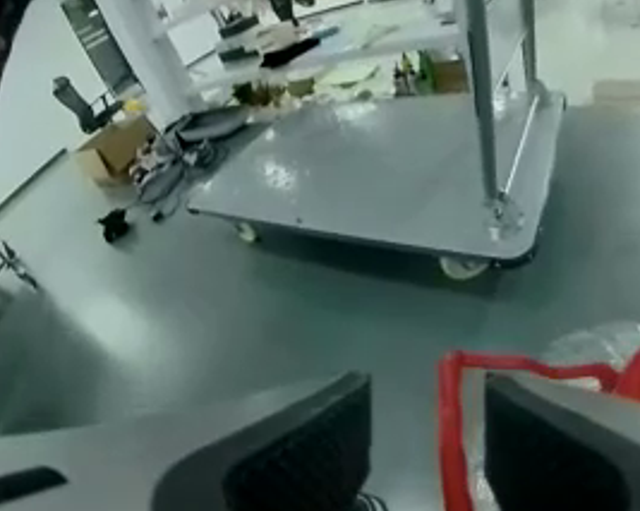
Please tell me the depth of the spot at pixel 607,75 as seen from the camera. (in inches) Approx. 59.2 in
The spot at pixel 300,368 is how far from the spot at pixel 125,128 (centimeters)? Approx. 219.1 cm
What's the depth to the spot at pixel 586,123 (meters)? Approx. 0.930 m
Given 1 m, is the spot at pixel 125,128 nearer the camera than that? No
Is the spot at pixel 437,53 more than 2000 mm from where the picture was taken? No
